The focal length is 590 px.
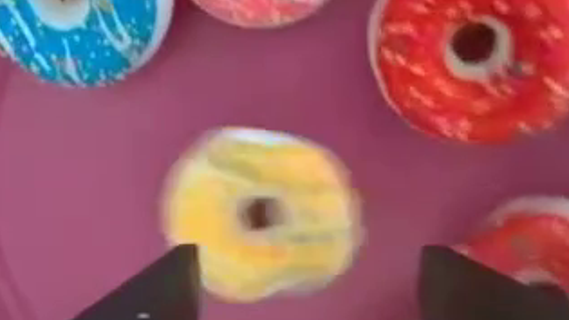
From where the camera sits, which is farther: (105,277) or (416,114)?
(105,277)

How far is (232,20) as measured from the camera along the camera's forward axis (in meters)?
0.137

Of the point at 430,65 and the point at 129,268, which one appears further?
the point at 129,268

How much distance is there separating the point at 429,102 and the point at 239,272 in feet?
0.198

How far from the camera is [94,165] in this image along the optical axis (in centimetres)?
16.0

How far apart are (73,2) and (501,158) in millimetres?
111

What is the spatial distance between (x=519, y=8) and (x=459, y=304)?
0.226 ft

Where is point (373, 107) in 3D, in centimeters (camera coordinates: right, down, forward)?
(2.3, -1.4, 15.4)

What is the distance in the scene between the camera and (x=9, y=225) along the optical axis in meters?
0.164

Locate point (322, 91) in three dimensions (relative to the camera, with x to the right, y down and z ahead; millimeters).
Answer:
(10, -18, 154)

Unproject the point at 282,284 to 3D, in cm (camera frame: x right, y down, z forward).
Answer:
(-0.1, 3.1, 14.5)

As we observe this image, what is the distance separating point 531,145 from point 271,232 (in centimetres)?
6.7

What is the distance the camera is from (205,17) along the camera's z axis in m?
0.152

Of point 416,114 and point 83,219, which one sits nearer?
point 416,114

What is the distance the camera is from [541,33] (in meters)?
0.127

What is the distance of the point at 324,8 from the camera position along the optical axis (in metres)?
0.149

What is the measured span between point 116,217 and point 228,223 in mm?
39

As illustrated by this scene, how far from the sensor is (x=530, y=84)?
0.130m

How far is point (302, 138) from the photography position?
0.157m

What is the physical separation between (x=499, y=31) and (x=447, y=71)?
14mm

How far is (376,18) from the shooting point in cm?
13.6
